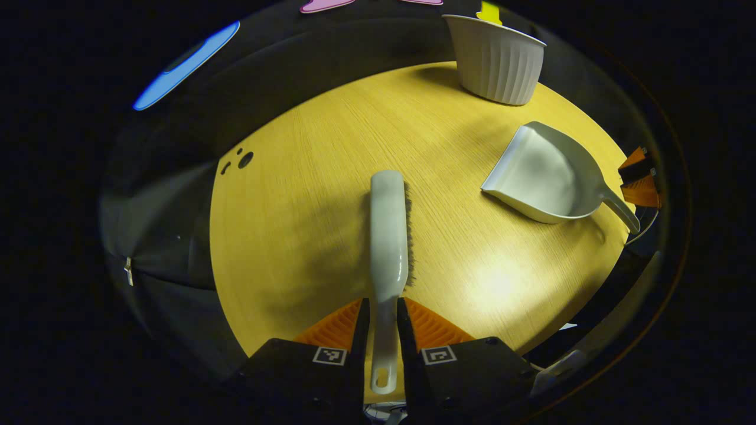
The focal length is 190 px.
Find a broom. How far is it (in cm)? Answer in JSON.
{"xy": [387, 230], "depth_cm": 18.0}
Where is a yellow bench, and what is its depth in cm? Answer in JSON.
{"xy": [295, 236], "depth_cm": 26.1}
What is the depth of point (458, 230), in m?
0.214
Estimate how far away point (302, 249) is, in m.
0.252
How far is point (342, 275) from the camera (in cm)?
22.7
